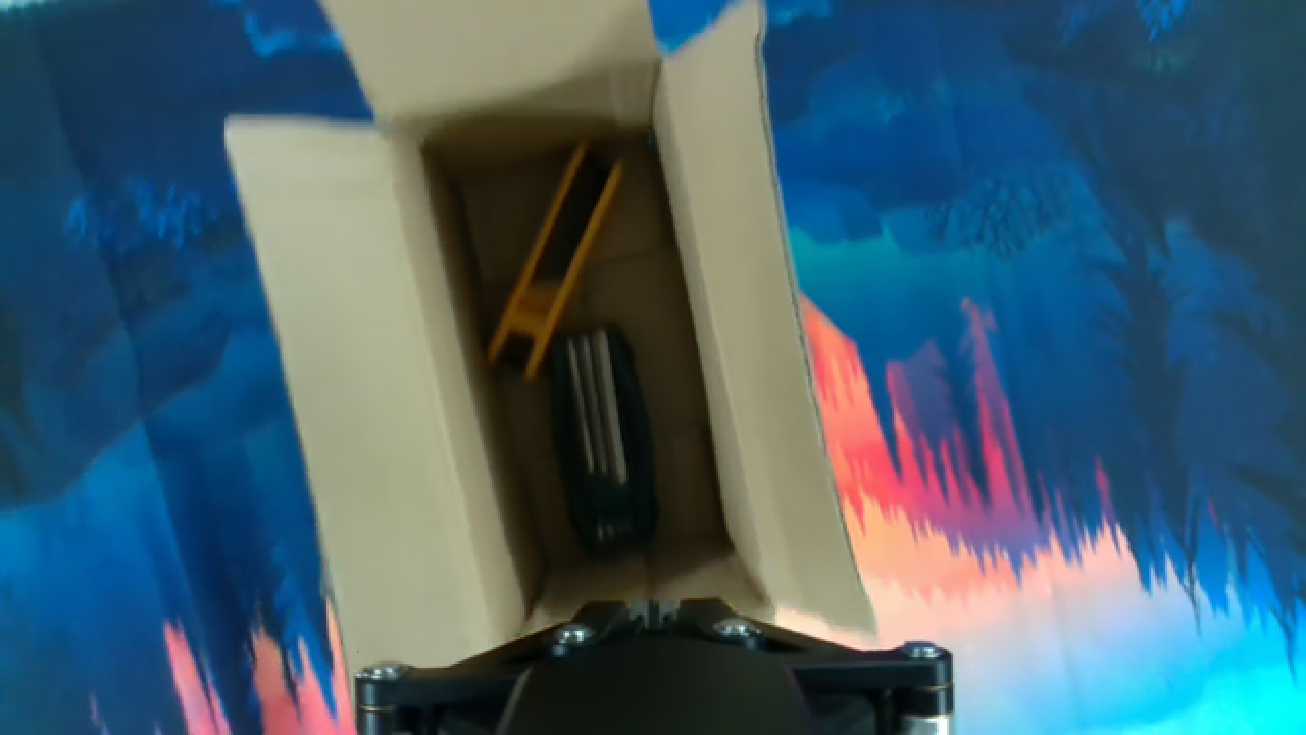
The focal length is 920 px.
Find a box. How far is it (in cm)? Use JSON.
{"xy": [396, 205], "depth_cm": 33.7}
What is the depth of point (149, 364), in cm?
46.4
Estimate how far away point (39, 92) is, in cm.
45.7
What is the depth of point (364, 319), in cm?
32.0
